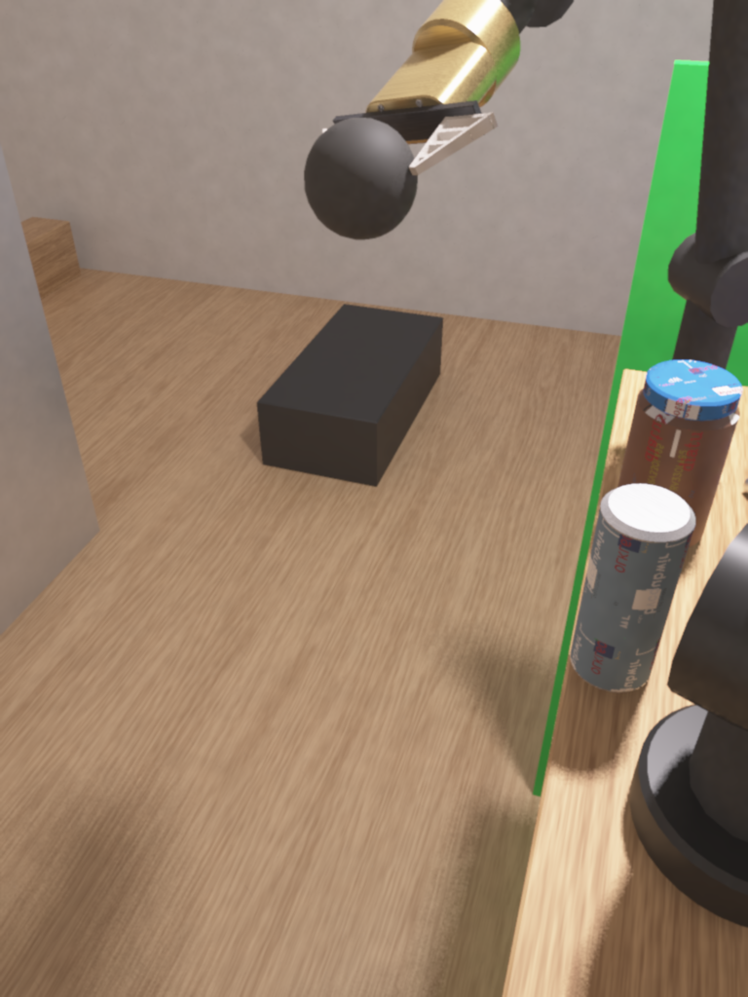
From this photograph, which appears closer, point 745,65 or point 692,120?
point 745,65

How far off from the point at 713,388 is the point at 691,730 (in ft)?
0.80

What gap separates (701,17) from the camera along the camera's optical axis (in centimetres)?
242.3

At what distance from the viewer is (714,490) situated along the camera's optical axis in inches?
24.40

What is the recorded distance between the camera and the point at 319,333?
258.4cm

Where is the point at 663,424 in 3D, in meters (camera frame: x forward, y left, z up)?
(0.584, -0.205, 0.052)

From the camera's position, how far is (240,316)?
318.5 cm

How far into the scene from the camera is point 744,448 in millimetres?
767

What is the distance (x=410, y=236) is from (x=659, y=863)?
2.88 m

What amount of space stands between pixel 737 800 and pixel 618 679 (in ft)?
0.41

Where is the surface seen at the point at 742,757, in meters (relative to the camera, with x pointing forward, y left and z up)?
(0.393, -0.175, -0.123)

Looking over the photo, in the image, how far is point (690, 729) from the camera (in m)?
0.47

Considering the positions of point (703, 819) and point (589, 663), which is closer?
point (703, 819)

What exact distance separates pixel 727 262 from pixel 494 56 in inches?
9.02

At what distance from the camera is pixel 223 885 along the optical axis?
138.3 cm

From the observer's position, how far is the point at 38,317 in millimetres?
1758
